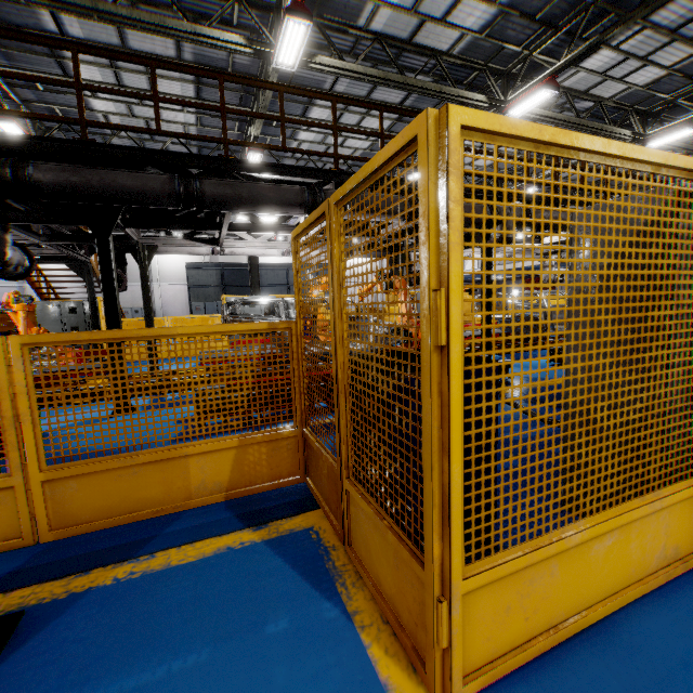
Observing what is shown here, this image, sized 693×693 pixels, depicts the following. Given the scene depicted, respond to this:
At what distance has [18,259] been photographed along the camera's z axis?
192 inches

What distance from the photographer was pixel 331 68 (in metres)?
9.38

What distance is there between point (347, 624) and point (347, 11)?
12.4 m

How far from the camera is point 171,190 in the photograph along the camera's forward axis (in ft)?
16.9

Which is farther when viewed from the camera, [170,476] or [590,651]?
[170,476]

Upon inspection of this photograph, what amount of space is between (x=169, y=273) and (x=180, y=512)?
2973 cm

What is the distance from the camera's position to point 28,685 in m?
1.53

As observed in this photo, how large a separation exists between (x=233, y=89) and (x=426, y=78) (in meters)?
6.60

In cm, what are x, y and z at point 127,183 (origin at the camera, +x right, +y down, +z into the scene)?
(-311, -231, 492)

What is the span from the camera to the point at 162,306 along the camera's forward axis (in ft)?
93.4

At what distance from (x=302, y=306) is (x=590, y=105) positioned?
1759 centimetres

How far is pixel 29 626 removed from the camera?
5.98ft

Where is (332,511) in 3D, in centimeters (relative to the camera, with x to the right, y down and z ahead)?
(-10, 123, 257)

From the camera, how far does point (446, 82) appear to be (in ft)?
39.5

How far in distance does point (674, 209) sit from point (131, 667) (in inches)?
133

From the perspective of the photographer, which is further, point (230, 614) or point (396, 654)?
point (230, 614)

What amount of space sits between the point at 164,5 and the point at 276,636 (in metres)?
12.7

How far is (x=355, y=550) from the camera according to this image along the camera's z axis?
219 centimetres

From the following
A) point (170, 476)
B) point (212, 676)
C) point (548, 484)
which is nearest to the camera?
point (212, 676)

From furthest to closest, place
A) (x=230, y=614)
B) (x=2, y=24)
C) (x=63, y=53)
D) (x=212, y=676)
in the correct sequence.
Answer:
(x=63, y=53) > (x=2, y=24) > (x=230, y=614) > (x=212, y=676)

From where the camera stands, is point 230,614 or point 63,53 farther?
point 63,53

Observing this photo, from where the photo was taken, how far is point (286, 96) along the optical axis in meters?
12.5

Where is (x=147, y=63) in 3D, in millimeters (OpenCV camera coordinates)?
(-3060, -4360, 5336)
